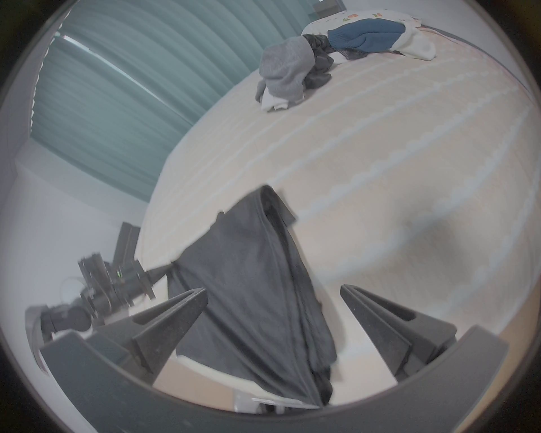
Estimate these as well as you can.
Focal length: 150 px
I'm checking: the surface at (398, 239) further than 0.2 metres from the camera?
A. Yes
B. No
B. No
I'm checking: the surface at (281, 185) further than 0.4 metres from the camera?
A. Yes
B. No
B. No
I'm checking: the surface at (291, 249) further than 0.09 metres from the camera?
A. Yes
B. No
A. Yes
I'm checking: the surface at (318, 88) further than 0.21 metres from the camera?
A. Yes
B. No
A. Yes
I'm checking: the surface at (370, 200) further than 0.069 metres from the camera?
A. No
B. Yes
B. Yes
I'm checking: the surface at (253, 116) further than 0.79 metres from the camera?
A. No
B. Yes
A. No
